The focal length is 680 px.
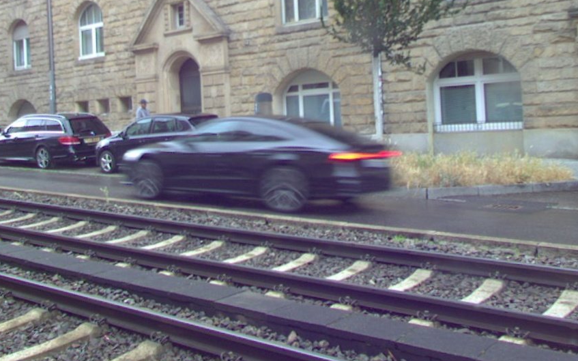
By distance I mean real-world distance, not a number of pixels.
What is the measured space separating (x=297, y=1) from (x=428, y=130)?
5322mm

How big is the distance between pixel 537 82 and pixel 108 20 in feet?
47.4

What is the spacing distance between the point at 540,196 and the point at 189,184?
5.70 m

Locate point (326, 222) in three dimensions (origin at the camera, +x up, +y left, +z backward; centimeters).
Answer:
(-48, -44, -840)

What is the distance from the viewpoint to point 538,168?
12371mm

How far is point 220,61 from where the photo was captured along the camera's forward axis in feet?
65.6

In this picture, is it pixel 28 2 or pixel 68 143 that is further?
pixel 28 2

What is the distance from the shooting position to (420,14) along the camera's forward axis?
523 inches

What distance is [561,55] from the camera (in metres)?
14.9

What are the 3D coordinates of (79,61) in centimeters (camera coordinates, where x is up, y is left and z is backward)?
(429, 781, -2445)

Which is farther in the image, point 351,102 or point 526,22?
point 351,102

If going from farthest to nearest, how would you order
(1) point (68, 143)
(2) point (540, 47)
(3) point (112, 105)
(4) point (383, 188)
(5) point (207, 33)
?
(3) point (112, 105) > (5) point (207, 33) > (1) point (68, 143) > (2) point (540, 47) > (4) point (383, 188)

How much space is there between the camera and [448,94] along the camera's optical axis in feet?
55.5

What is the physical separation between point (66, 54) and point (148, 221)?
1745cm

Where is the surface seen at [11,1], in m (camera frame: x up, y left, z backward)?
(7.08, 11.40, -26.48)

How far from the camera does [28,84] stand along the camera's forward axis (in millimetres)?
26168

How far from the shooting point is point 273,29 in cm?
1906

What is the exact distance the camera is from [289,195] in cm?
975

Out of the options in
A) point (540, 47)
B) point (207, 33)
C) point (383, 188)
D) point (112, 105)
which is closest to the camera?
point (383, 188)

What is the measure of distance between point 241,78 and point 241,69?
24 cm

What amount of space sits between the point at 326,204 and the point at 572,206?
389 cm

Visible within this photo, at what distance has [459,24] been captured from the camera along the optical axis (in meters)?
16.0

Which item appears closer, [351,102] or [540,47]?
[540,47]
